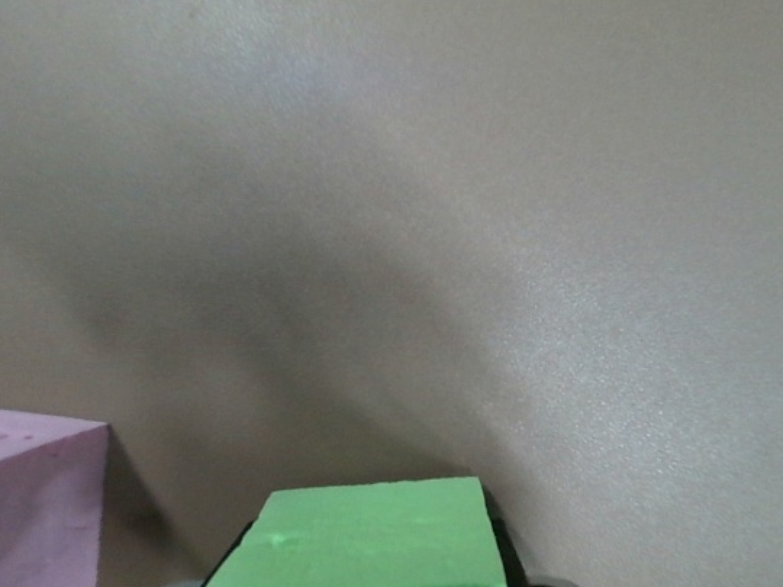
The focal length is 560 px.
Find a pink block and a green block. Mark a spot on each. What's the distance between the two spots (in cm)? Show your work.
Pink block: pixel (25, 473), depth ≈ 13.8 cm
Green block: pixel (363, 581), depth ≈ 11.1 cm
Offset in the image plane ≈ 8.8 cm
Depth offset = 13.8 - 11.1 = 2.7 cm
Distance = √(offset in the image plane² + depth offset²) = √(8.8² + 2.7²) = 9.2 cm
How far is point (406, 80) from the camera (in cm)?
16.2
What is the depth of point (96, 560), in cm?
17.3
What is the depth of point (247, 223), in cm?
16.6
